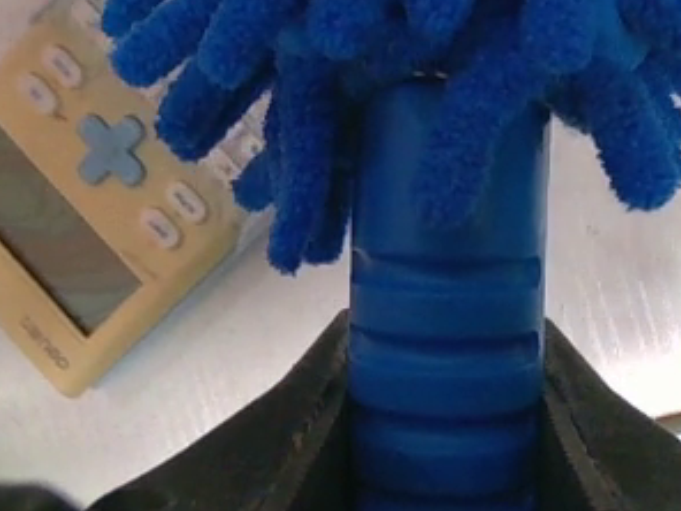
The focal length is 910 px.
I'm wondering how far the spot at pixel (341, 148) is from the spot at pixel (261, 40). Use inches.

The distance is about 0.7 in.

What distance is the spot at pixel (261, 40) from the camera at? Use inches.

4.0 in or so.

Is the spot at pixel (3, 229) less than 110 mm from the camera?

nope

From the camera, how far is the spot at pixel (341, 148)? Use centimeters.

11.3 cm or so.

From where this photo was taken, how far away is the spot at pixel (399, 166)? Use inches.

The camera is 4.2 in from the spot at pixel (399, 166).

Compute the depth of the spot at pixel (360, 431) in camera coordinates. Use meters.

Close to 0.114 m.

